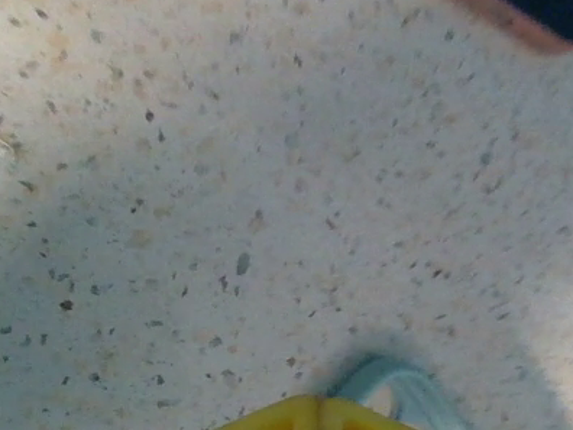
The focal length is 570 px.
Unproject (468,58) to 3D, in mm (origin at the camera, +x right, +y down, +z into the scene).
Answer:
(55, -47, 169)

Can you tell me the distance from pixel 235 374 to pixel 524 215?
0.107m

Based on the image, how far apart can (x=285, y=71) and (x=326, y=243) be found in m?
0.046

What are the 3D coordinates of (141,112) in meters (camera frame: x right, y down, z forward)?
(-0.033, -0.023, 0.129)

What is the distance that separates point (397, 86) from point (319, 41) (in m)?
0.027

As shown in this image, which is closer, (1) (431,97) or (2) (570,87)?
(1) (431,97)

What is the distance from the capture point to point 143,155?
13.0 centimetres

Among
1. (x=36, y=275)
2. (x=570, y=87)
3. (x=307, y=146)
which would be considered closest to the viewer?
(x=36, y=275)

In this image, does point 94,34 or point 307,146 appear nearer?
point 94,34

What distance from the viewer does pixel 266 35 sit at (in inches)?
5.57

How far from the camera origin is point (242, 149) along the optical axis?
14.0 cm

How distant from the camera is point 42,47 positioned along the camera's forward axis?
12.0 centimetres

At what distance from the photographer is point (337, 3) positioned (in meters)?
0.150

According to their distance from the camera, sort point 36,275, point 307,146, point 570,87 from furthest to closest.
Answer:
1. point 570,87
2. point 307,146
3. point 36,275

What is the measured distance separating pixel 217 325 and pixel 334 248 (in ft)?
0.122

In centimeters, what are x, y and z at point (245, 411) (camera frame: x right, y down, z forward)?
(-1.0, 5.0, 14.2)

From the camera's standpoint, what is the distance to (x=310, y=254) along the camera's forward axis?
0.488 ft

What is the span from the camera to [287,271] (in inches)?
5.74

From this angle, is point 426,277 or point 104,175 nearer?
point 104,175

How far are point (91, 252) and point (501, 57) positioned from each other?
134 mm

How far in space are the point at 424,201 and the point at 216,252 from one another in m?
0.064

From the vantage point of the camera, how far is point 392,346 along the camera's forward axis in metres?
0.161

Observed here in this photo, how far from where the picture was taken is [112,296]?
12.8 cm
